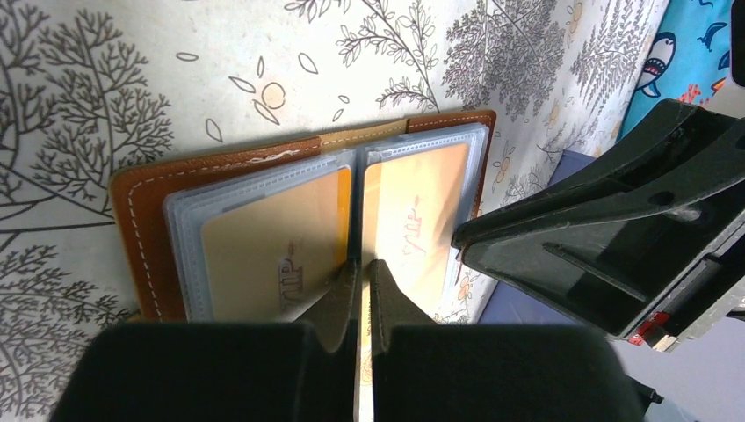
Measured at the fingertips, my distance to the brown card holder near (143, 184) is three inches.
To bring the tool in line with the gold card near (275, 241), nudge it left.
